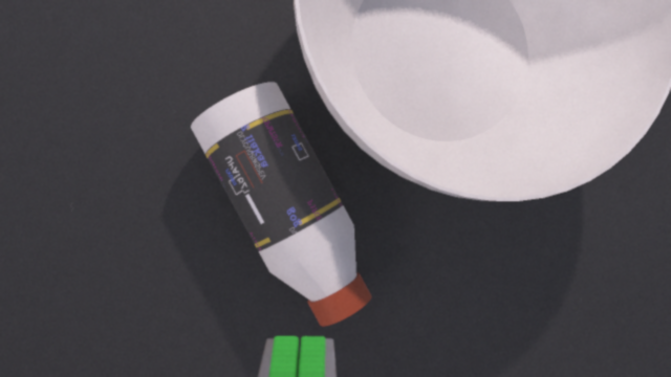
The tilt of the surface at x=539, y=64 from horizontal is 45 deg.
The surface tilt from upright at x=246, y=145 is 77 deg.
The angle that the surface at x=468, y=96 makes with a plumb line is 90 deg.
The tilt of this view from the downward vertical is 10 deg.
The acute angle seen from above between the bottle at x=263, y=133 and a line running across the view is 61 deg.
